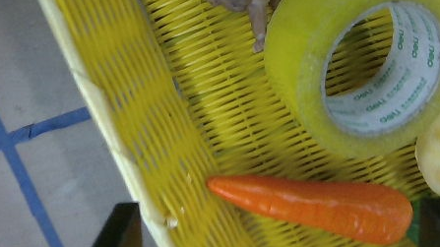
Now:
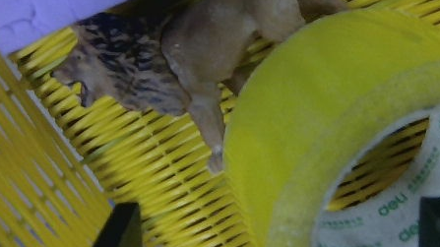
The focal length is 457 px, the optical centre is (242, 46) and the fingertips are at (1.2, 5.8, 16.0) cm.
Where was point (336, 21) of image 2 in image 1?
out of view
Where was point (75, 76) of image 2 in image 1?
out of view
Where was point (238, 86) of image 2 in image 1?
[275, 2]
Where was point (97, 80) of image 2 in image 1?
out of view
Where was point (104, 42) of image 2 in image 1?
out of view
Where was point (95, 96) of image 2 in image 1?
out of view
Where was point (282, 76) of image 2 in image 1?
out of view
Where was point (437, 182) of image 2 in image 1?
[393, 80]
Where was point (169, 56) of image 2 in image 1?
out of view
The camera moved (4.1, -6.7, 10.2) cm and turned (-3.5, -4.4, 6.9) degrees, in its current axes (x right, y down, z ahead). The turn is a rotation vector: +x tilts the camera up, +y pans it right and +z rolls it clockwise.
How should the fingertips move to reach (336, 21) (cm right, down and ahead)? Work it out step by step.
In image 1: out of view, so can't triangulate
Depth ≈ 16.2 cm
Right of the camera = (x - centre x) × depth / focal length = (336 - 242) × 16.2 / 457 = 3.3 cm
Down from the camera = (y - centre y) × depth / focal length = (21 - 46) × 16.2 / 457 = -0.9 cm
Offset = (right, down, depth) - fingertips = (3.3, -0.9, 16.2) - (1.2, 5.8, 16.0) = (2.1, -6.7, 0.2) cm
Between the fingers? no
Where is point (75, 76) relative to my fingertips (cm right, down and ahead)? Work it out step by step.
In image 1: out of view, so can't triangulate
Depth ≈ 16.4 cm
Right of the camera = (x - centre x) × depth / focal length = (75 - 242) × 16.4 / 457 = -6.0 cm
Down from the camera = (y - centre y) × depth / focal length = (76 - 46) × 16.4 / 457 = 1.1 cm
Offset = (right, down, depth) - fingertips = (-6.0, 1.1, 16.4) - (1.2, 5.8, 16.0) = (-7.2, -4.7, 0.4) cm
Between the fingers? no
